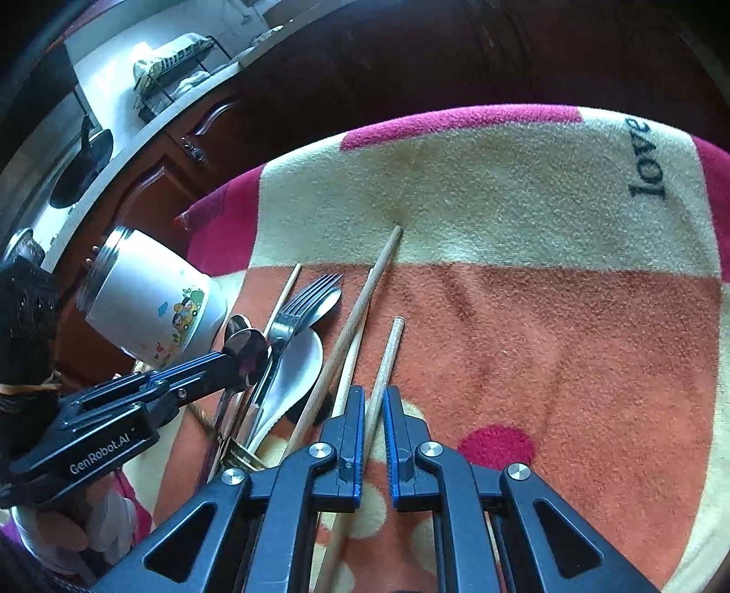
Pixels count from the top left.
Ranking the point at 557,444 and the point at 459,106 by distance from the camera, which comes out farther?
The point at 459,106 sits farther back.
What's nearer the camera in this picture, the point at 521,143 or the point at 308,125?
The point at 521,143 is closest.
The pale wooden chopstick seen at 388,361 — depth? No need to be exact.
Its depth is about 14 cm.
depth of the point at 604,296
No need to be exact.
Close to 10 cm.
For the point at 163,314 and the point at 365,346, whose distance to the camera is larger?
That's the point at 163,314.
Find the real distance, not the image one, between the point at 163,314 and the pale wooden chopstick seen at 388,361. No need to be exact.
Around 18 cm, point to point.
